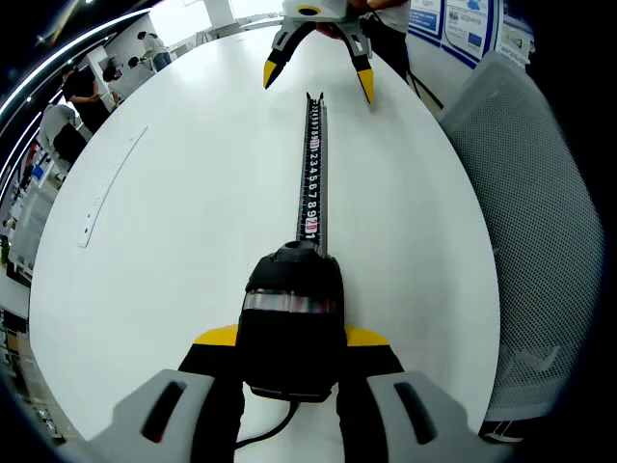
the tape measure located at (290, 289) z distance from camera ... 3 in
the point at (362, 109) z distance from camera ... 10 in
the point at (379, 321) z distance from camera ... 5 in
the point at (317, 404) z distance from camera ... 5 in
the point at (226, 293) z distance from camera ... 6 in
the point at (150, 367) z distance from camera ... 5 in
